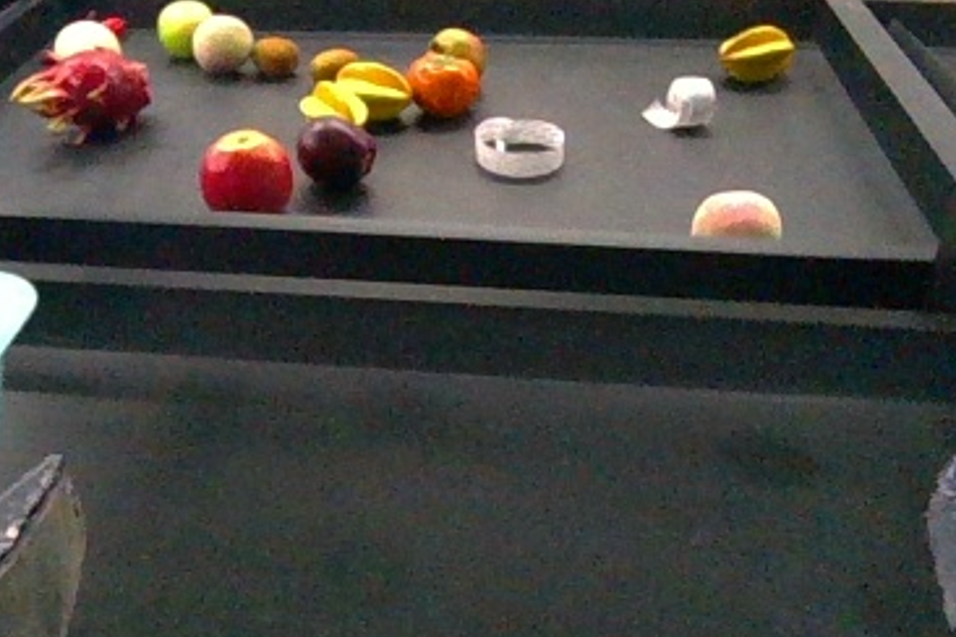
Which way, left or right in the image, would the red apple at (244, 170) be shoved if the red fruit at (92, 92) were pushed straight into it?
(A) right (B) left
A

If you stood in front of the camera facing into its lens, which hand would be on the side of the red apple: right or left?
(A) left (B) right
B

